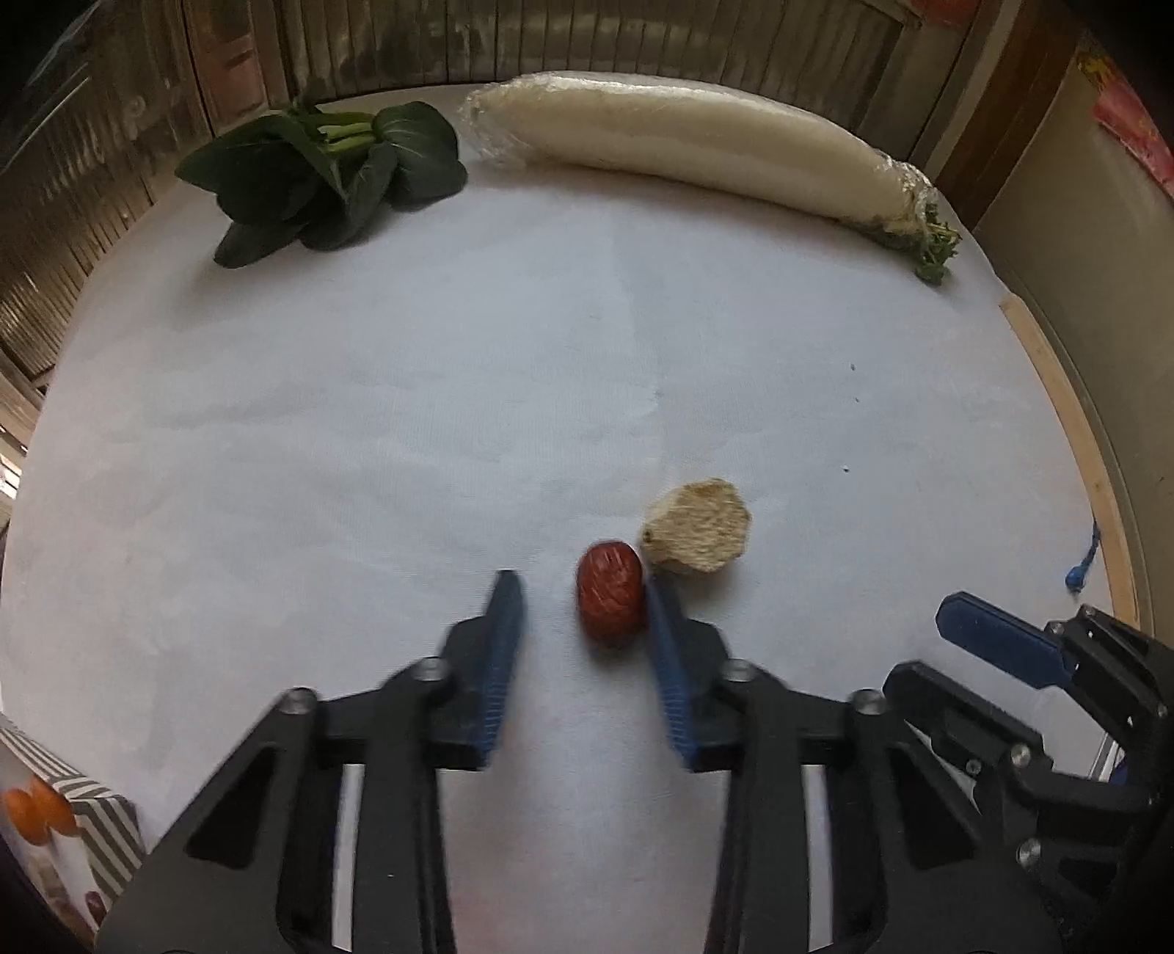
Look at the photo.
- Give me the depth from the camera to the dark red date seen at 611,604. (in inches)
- It's roughly 4.6 inches from the lens.
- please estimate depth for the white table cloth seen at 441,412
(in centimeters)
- Approximately 15.0 centimeters.
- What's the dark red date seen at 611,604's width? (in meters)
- Best guess: 0.019 meters.
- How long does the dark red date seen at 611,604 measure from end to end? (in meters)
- 0.031 meters or so.
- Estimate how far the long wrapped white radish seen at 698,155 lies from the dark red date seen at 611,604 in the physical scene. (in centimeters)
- I get 23.7 centimeters.
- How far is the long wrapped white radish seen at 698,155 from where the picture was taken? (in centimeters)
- Estimated at 20.0 centimeters.
